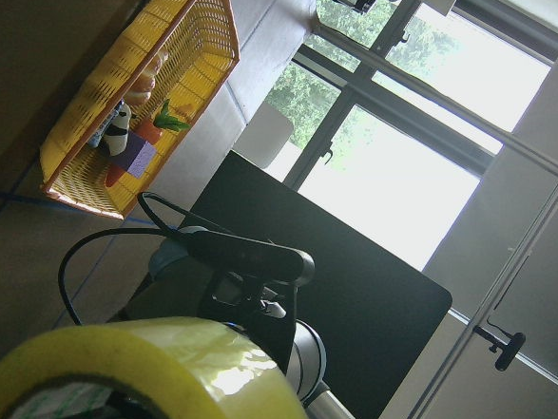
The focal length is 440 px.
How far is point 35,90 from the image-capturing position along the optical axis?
1.768ft

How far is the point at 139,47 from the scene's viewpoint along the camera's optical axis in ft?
1.968

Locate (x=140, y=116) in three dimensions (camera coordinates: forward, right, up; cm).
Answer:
(78.1, -24.6, 16.5)

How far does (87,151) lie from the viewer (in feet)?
2.309

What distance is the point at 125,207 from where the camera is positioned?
82.7 centimetres

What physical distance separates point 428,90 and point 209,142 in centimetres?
68.7

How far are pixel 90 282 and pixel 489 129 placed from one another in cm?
118.2

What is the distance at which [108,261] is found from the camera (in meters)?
1.061

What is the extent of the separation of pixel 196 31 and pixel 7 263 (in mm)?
502

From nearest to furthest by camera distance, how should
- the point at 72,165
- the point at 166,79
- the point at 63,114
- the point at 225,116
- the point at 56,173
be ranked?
1. the point at 56,173
2. the point at 63,114
3. the point at 72,165
4. the point at 166,79
5. the point at 225,116

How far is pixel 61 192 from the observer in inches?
23.84

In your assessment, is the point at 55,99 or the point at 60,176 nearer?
the point at 55,99

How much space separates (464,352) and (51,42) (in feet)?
4.277

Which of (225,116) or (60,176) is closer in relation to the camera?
(60,176)

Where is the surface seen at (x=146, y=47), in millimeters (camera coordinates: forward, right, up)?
(595, -178, 218)

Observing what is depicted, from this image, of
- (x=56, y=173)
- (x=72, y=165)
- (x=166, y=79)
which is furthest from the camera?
(x=166, y=79)

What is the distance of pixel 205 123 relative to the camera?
43.38 inches

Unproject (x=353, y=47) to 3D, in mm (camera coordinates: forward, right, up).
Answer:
(1401, 233, 509)

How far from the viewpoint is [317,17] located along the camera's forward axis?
1410 millimetres

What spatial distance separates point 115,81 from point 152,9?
0.122 m

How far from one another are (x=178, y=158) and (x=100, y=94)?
489mm

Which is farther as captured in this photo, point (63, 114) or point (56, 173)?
point (63, 114)

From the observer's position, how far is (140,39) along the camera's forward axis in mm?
605
